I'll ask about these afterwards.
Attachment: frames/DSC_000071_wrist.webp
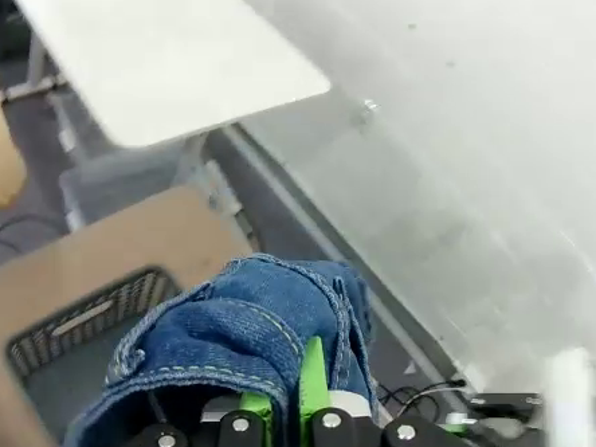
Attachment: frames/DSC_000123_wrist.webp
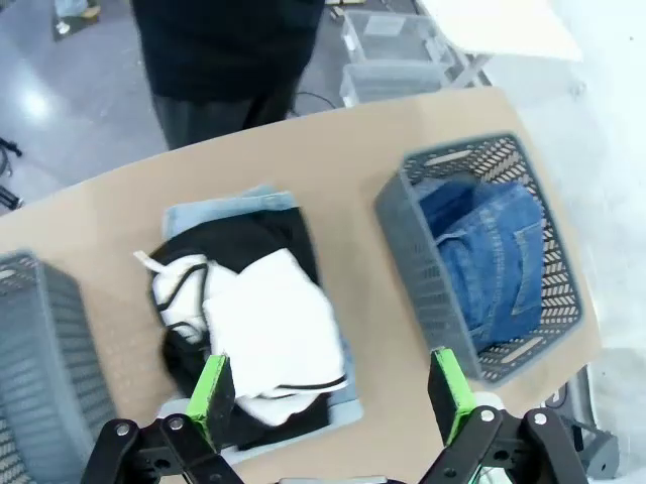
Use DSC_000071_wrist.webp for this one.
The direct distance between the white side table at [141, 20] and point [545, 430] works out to 112 cm.
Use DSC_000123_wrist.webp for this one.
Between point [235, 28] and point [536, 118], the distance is 174 cm.
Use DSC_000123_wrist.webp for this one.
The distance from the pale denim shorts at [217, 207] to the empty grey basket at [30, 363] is 36 cm.
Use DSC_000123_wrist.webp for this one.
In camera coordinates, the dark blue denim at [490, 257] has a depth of 41 cm.
